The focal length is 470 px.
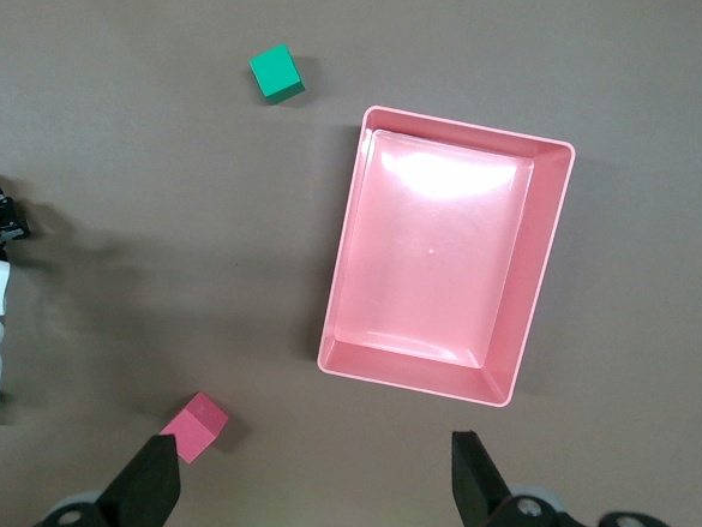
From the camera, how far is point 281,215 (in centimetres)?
64.4

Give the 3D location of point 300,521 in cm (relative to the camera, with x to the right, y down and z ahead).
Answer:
(-7.9, 40.3, 71.4)

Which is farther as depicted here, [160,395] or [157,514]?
[160,395]

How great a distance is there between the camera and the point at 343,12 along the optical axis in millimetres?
599

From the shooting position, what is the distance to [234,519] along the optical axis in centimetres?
71.9

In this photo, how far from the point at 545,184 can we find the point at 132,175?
550mm

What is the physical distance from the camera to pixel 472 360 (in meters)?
0.660

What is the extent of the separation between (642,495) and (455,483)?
72.2cm

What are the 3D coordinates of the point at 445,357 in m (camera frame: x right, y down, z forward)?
(0.135, 0.134, 0.661)

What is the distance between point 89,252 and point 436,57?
0.553 metres

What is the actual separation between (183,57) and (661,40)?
24.23 inches

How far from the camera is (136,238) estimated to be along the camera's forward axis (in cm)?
65.8

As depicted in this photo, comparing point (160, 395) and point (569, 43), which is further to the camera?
point (160, 395)

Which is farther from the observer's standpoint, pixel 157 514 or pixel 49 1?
pixel 49 1

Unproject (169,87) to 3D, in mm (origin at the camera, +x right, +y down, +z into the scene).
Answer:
(-245, -238, 624)

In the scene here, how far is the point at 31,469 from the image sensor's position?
0.724 metres

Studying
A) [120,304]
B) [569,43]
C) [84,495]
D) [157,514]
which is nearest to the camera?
[157,514]

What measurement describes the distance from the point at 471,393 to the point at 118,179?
22.00 inches

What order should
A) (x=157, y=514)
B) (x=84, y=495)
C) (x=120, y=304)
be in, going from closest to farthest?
(x=157, y=514), (x=120, y=304), (x=84, y=495)

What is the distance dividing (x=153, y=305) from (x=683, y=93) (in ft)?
2.525

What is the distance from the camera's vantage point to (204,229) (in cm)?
65.2

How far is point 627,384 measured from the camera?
0.656m

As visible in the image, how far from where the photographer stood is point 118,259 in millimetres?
664
